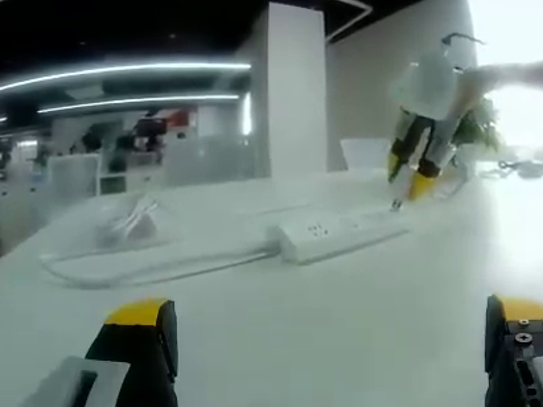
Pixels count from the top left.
Question: From this vantage point, how far off is the white desk at (324, 331), in inches? Roughly is fine.
Answer: 7 inches

Question: depth of the spot at (449, 153)
(in inches) Roughly is fine.
Answer: 12 inches

Question: Estimate depth: the spot at (229, 358). (in inches) Roughly is fine.
Answer: 6 inches

